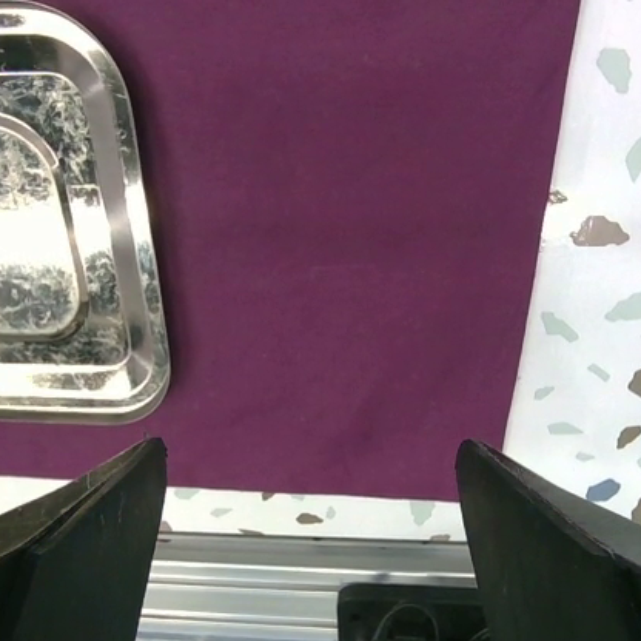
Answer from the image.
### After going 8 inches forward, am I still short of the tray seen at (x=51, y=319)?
No.

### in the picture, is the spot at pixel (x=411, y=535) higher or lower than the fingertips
Lower.

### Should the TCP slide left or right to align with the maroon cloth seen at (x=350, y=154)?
Right.

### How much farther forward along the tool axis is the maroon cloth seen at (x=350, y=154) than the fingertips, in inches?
4.6 inches.

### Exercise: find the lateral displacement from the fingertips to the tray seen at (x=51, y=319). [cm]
11.3 centimetres left.

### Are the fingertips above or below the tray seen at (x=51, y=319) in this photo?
Below.

